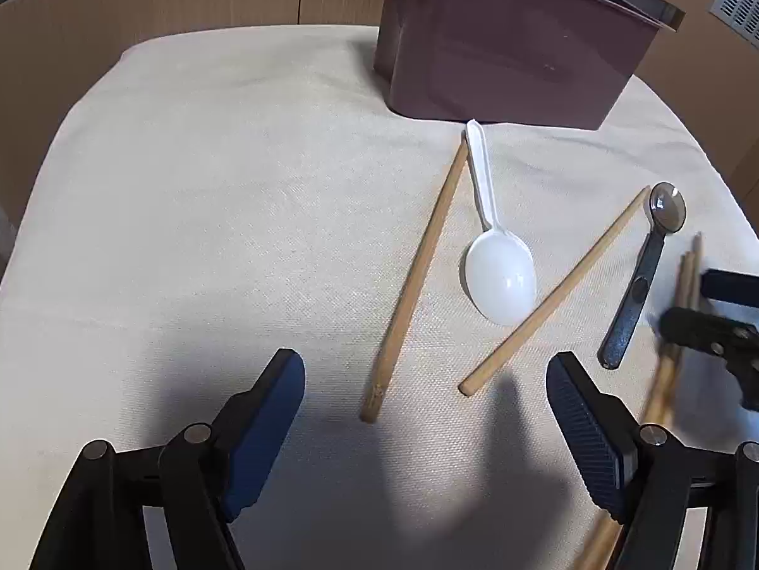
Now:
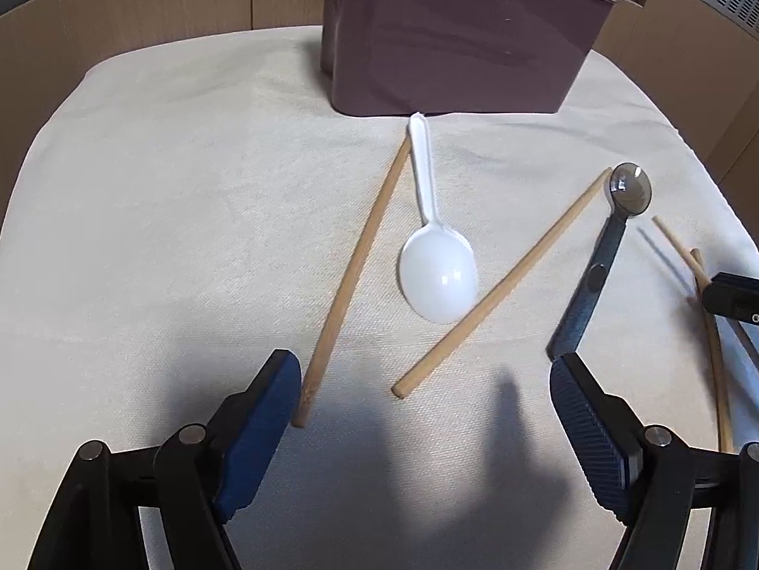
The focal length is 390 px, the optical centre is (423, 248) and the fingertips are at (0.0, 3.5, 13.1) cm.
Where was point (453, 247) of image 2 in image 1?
[515, 252]
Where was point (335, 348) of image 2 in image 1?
[404, 344]
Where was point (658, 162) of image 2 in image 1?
[689, 184]
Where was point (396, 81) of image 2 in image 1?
[453, 87]
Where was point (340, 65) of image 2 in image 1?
[402, 68]
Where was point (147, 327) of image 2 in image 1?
[194, 315]
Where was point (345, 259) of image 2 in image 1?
[409, 257]
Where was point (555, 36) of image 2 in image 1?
[603, 56]
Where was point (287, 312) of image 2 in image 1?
[351, 307]
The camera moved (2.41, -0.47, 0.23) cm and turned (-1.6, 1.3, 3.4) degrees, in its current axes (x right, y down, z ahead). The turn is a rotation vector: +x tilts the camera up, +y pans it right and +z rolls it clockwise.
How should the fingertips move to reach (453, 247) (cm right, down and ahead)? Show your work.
Same point in image 1: (515, 252)
Lens distortion: small
With the camera's turn undone = (515, 252) rotated by (1.6, -1.3, -3.4) degrees = (505, 236)
Parallax in x = 505 - 453 = 52 px
Pixels from centre = 505 - 423 = 82 px
Depth = (focal length * move right - pixels from centre * move ahead) / parallax = (390 * 2.41 - 82 * 0.23) / 52 = (939.9 - 18.86) / 52 = 921.04 / 52 = 17.7 cm
Right of the camera = (x - centre x) * depth / focal length = (453 - 423) * 17.7 / 390 = 1.4 cm
Down from the camera = (y - centre y) * depth / focal length = (247 - 248) * 17.7 / 390 = 0.0 cm
Offset = (right, down, depth) - fingertips = (1.4, 0.0, 17.7) - (0.0, 3.5, 13.1) = (1.4, -3.5, 4.6) cm
Between the fingers? no
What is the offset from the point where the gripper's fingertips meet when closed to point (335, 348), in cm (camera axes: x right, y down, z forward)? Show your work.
Same point in image 1: (404, 344)
Lens distortion: small
With the camera's turn undone = (404, 344) rotated by (1.6, -1.3, -3.4) degrees = (401, 334)
Parallax in x = 401 - 335 = 66 px
Pixels from centre = 401 - 423 = -22 px
Depth = (focal length * move right - pixels from centre * move ahead) / parallax = (390 * 2.41 - (-22) * 0.23) / 66 = (939.9 - (-5.06)) / 66 = 944.96 / 66 = 14.3 cm
Right of the camera ≈ -3.4 cm
Down from the camera ≈ 3.8 cm
Offset = (right, down, depth) - fingertips = (-3.4, 3.8, 14.3) - (0.0, 3.5, 13.1) = (-3.4, 0.3, 1.2) cm
Between the fingers? maybe
